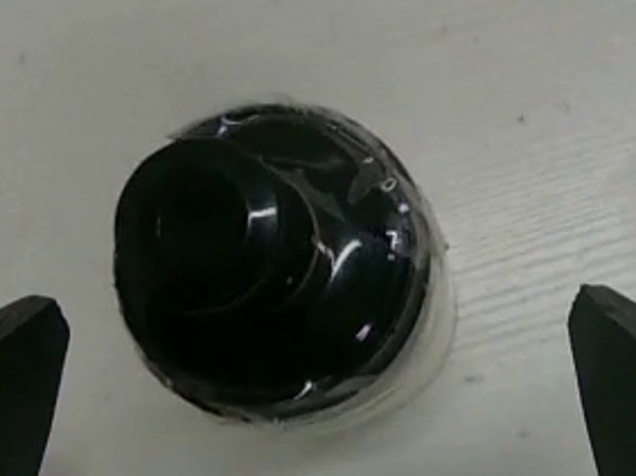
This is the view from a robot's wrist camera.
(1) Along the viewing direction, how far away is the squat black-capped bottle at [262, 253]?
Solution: Around 122 mm.
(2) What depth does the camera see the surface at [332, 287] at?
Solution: Looks like 146 mm.
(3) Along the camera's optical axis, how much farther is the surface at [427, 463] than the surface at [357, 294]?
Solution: Around 103 mm, I think.
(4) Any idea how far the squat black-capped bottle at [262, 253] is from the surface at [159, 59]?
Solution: My estimate is 180 mm.
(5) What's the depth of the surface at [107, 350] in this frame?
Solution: Depth: 272 mm.
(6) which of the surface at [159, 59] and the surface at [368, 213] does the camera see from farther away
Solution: The surface at [159, 59] is the more distant one.
